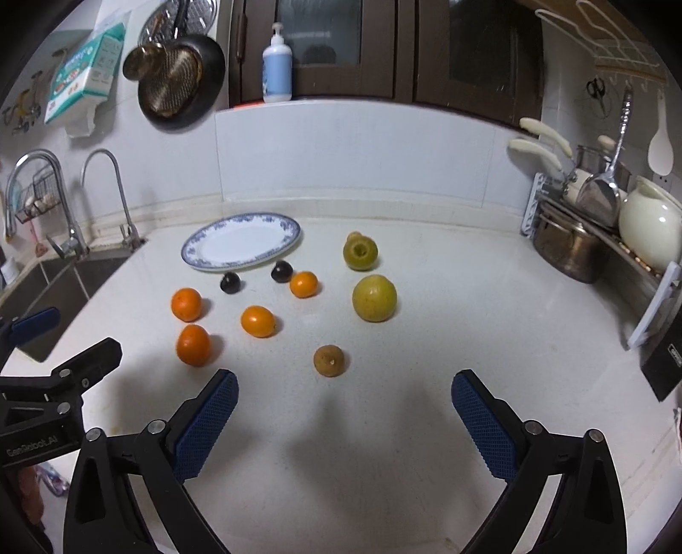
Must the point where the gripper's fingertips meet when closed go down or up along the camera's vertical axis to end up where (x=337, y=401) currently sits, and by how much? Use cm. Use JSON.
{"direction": "down", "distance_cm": 5.5}

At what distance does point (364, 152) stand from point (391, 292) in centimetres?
33.1

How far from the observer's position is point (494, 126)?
40.1cm

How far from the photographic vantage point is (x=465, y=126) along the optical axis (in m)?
0.411

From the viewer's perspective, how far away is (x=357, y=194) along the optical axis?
50.9cm

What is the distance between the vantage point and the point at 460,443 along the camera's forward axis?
0.562 ft

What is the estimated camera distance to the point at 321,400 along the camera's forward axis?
20.7 cm

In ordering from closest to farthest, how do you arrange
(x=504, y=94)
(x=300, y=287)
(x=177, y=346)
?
1. (x=177, y=346)
2. (x=300, y=287)
3. (x=504, y=94)

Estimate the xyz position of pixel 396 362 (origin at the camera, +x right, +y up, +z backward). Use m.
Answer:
(0.049, -0.067, -0.241)

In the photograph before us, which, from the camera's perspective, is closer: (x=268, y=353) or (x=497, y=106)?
(x=268, y=353)

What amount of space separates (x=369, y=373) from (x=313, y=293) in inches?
5.17

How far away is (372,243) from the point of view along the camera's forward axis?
0.348 metres

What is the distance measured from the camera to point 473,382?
0.091 m

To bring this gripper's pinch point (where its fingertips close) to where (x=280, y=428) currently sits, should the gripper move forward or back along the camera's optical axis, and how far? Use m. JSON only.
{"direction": "forward", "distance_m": 0.055}

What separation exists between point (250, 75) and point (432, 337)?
23.84 inches

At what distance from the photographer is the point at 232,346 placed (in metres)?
0.249

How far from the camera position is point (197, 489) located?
0.131m

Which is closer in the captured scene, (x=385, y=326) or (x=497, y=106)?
(x=385, y=326)

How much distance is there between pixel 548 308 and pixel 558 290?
0.083 metres

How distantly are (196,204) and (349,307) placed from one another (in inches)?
17.65

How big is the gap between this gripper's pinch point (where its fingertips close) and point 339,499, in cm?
10.7

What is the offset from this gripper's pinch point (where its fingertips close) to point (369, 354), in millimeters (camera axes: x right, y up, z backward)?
(22, -23, -120)

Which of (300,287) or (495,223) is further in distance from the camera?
(495,223)

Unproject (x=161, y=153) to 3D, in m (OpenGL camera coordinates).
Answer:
(-0.415, 0.315, -0.421)

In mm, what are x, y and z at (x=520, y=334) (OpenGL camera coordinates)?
(215, -52, -268)

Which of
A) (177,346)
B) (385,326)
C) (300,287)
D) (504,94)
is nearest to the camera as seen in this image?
(177,346)

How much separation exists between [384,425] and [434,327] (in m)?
0.133
